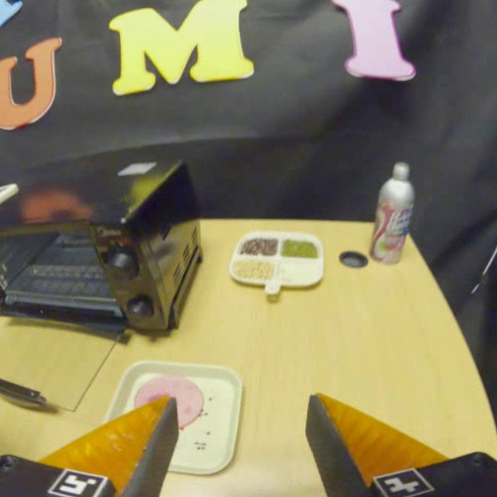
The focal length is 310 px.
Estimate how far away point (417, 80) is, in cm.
47.0
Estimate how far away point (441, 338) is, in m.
0.370
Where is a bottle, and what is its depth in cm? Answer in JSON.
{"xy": [395, 205], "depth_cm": 44.5}
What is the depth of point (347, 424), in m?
0.114
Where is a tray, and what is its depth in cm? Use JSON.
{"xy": [294, 269], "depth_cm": 51.0}
